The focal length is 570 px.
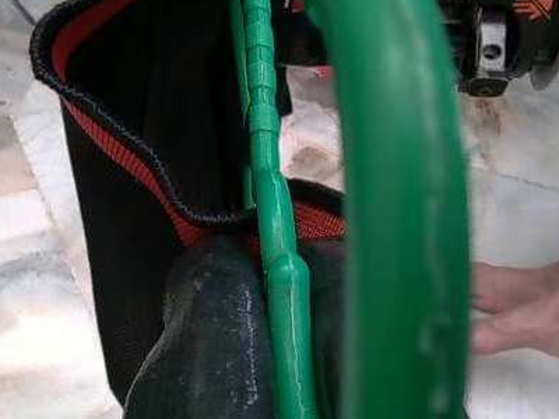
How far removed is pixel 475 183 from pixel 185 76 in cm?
115.1

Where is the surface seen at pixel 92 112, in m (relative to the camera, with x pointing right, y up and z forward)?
(-0.029, 0.015, 0.086)

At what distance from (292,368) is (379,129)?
2.7 centimetres

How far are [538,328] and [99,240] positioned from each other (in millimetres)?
775

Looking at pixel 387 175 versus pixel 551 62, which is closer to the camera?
pixel 387 175

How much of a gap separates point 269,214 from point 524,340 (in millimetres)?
805

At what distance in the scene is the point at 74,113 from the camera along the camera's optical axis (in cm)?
8.8

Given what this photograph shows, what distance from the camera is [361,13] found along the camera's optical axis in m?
0.06

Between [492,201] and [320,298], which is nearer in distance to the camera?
[320,298]

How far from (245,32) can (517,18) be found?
123 millimetres

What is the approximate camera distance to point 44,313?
91.3cm

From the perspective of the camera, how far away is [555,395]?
2.978 feet

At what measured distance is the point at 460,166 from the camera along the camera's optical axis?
52mm

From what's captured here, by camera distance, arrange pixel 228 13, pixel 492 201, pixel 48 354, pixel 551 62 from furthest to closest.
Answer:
pixel 492 201
pixel 48 354
pixel 551 62
pixel 228 13

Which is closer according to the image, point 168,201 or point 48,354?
point 168,201

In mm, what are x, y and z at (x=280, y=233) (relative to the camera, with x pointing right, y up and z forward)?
(0, -3, 74)

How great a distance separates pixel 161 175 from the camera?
0.284 ft

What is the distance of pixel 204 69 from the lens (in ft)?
0.43

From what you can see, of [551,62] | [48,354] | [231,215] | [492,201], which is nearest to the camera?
[231,215]

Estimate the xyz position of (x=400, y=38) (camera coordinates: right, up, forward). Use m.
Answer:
(0.011, 0.016, 0.053)

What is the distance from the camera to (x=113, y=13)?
0.09 meters

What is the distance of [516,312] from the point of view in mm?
798

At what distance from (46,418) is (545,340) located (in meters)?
0.72
